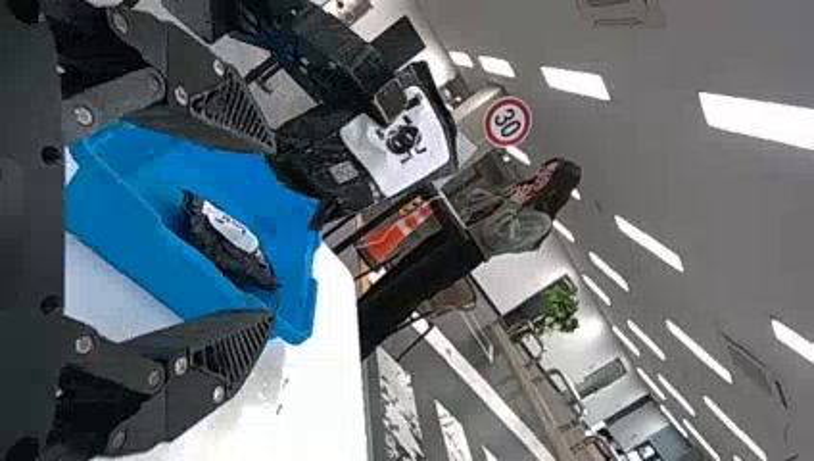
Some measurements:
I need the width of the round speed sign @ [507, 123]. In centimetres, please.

40 cm

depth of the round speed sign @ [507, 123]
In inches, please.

142 in

